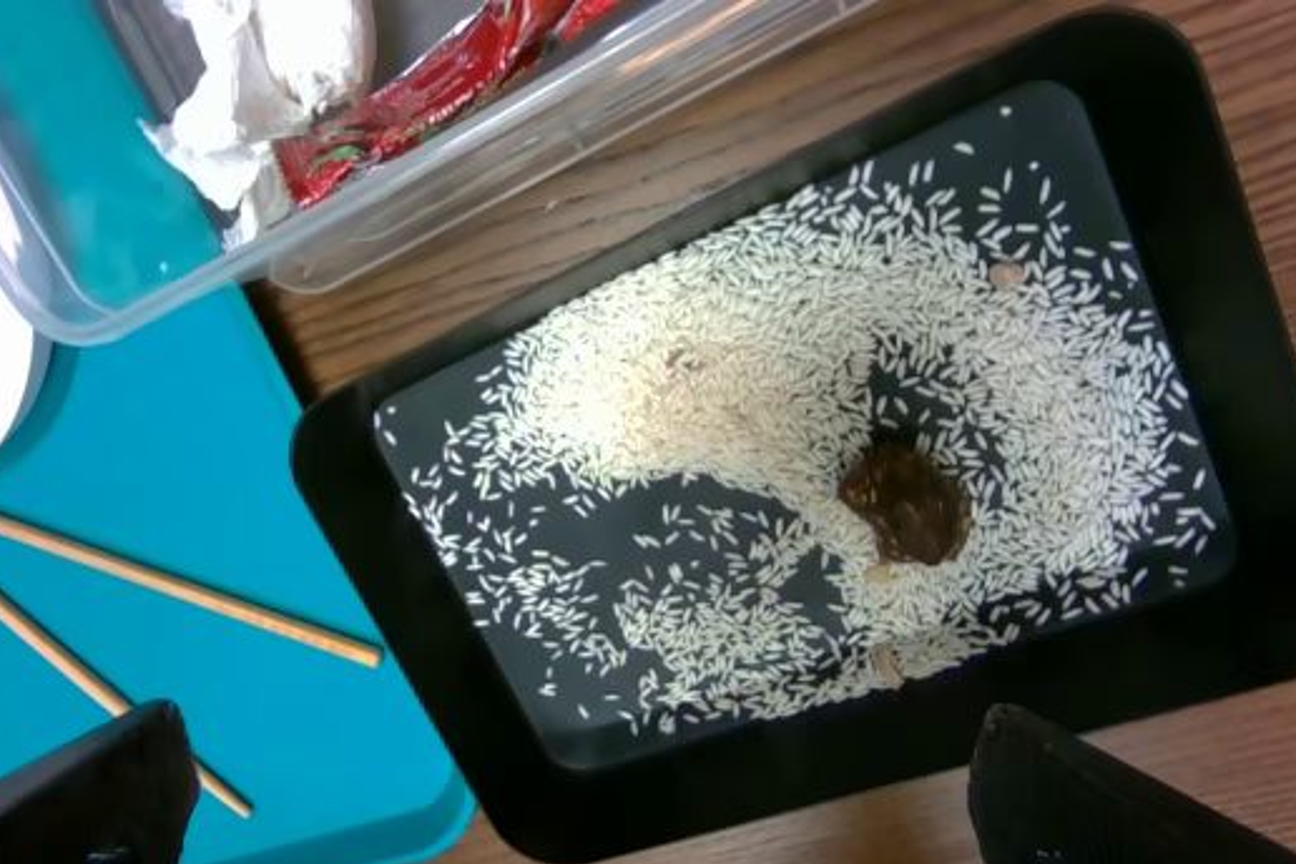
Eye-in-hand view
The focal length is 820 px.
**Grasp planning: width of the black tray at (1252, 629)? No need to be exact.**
198 mm

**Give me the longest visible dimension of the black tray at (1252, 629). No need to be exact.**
282 mm

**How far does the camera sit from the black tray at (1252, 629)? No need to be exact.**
245 mm

